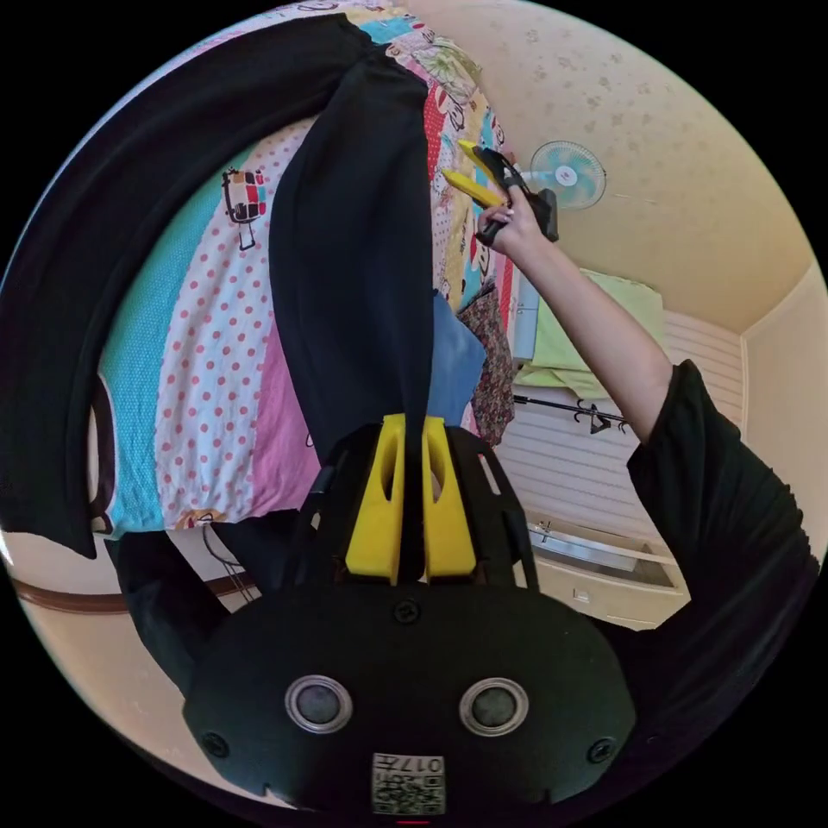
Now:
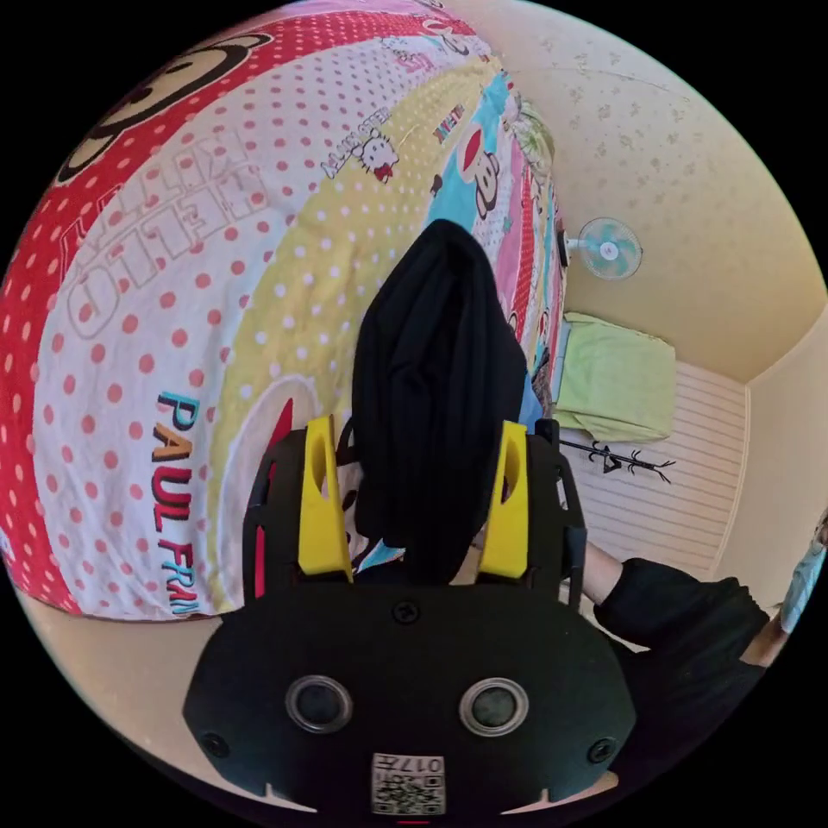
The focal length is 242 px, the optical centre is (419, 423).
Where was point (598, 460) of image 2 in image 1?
[584, 420]
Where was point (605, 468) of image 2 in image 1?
[593, 429]
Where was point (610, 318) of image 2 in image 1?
[585, 265]
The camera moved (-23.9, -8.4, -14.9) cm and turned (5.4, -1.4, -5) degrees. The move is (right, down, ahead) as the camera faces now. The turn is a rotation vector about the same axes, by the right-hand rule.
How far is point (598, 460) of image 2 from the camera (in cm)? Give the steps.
In image 1: (584, 420)
Lens distortion: too large to triangulate
Depth by eye ≈ 208.6 cm
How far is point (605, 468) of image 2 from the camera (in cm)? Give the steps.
In image 1: (593, 429)
Lens distortion: too large to triangulate
Depth by eye ≈ 199.0 cm
